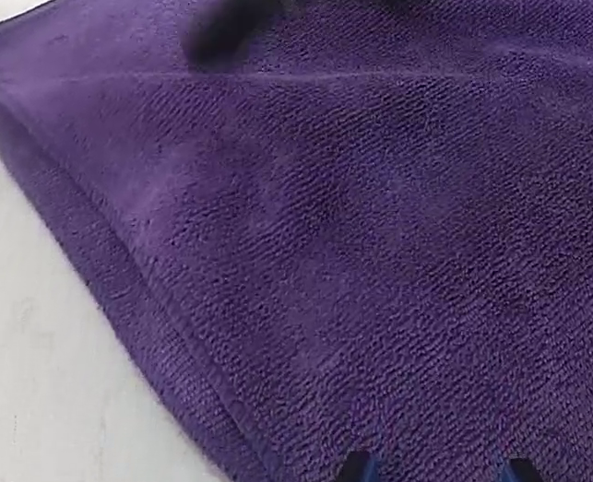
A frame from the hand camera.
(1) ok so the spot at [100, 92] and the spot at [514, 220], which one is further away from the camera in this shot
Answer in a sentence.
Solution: For the spot at [100, 92] versus the spot at [514, 220], the deeper object is the spot at [100, 92].
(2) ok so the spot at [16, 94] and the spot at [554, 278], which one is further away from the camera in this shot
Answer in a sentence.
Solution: For the spot at [16, 94] versus the spot at [554, 278], the deeper object is the spot at [16, 94].
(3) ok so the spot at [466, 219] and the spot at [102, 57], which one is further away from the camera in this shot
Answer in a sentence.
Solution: For the spot at [466, 219] versus the spot at [102, 57], the deeper object is the spot at [102, 57].
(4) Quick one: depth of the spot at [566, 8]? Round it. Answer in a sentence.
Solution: The z-distance from the camera to the spot at [566, 8] is 26 cm.
